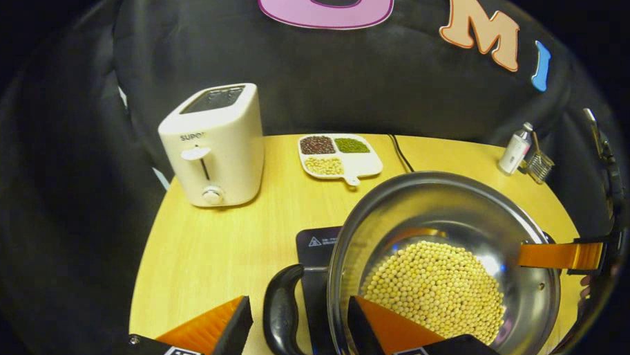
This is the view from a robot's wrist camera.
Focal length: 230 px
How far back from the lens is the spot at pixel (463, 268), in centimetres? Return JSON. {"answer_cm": 18.1}
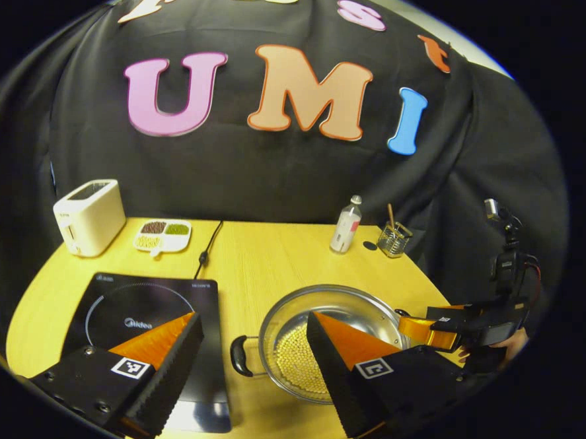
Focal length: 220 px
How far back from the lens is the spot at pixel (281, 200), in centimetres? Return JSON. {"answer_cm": 65.1}
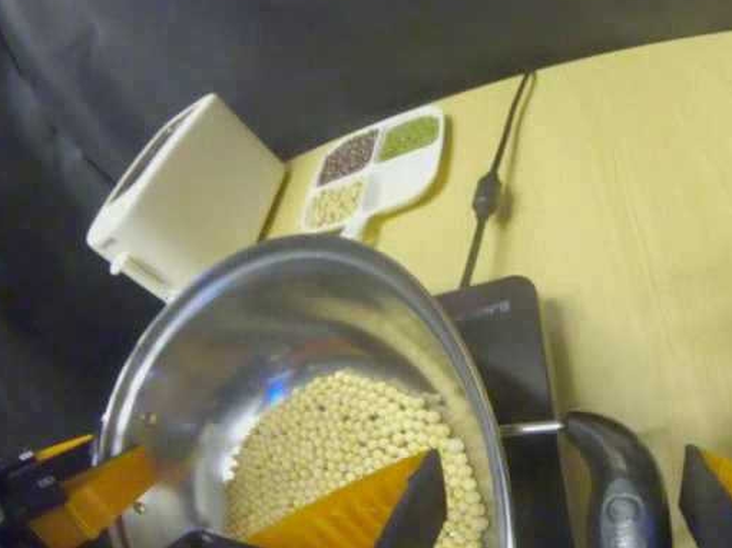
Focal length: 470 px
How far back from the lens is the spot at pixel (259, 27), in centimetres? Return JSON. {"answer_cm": 42.5}
